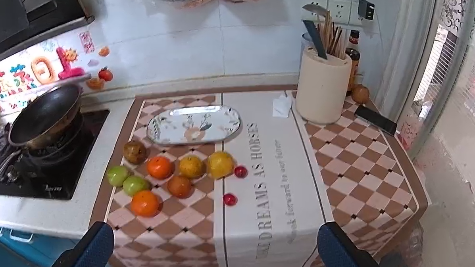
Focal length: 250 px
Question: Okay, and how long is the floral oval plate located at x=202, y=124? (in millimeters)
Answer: It measures roughly 278 mm.

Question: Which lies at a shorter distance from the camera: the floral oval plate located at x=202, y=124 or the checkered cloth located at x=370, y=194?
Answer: The checkered cloth is in front.

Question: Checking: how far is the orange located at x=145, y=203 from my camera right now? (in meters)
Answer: Roughly 0.521 m.

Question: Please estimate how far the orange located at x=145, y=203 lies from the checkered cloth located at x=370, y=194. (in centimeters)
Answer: Best guess: 53.7 cm.

